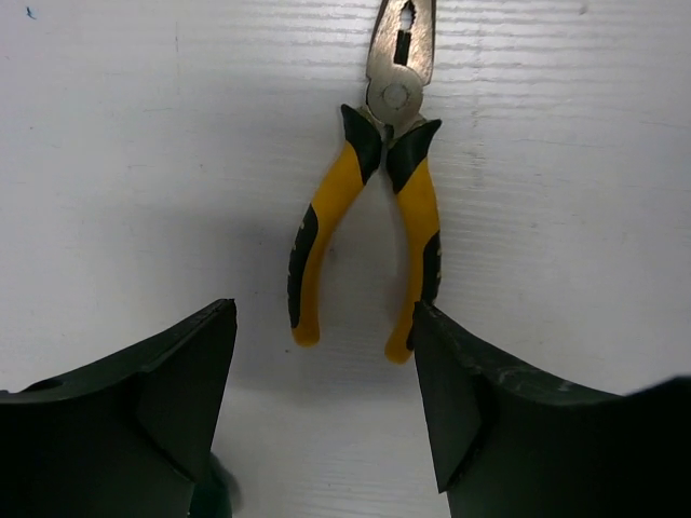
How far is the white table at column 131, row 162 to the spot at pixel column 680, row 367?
Around 9.7 inches, point to point.
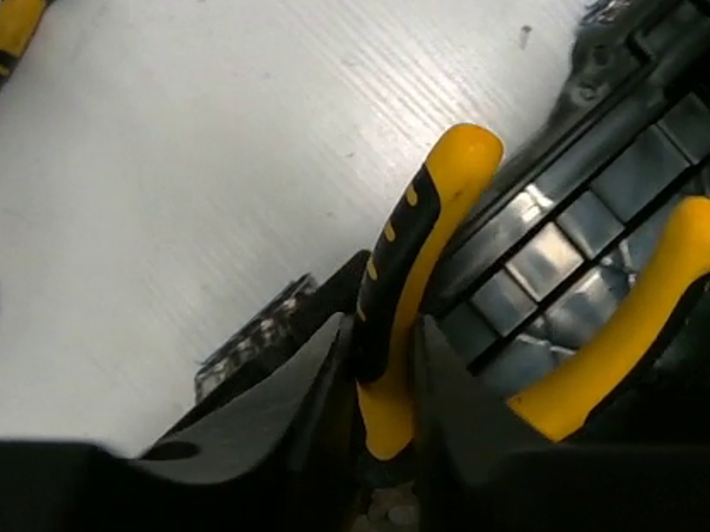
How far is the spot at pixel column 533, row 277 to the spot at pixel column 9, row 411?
Around 9.5 inches, point to point.
